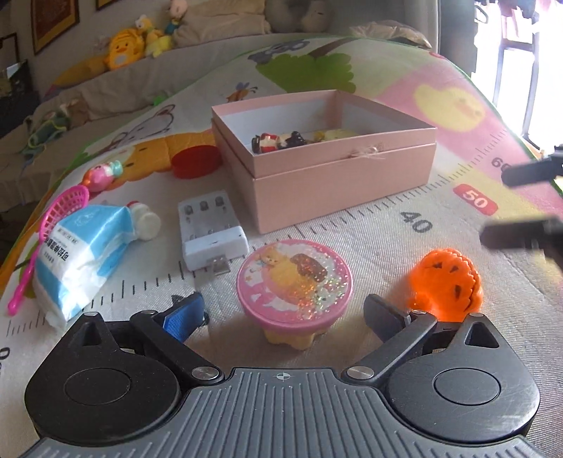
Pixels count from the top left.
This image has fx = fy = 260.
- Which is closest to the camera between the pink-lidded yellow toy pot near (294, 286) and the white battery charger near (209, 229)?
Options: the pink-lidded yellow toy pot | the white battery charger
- the pink-lidded yellow toy pot
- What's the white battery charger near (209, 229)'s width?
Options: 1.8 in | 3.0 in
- 1.8 in
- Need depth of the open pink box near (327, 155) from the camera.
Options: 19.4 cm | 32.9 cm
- 19.4 cm
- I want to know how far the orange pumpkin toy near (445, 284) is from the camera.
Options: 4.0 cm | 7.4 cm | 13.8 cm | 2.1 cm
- 13.8 cm
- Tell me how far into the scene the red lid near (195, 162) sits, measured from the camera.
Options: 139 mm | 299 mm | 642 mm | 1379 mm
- 299 mm
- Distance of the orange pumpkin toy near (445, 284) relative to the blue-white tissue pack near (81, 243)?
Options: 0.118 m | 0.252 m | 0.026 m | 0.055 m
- 0.252 m
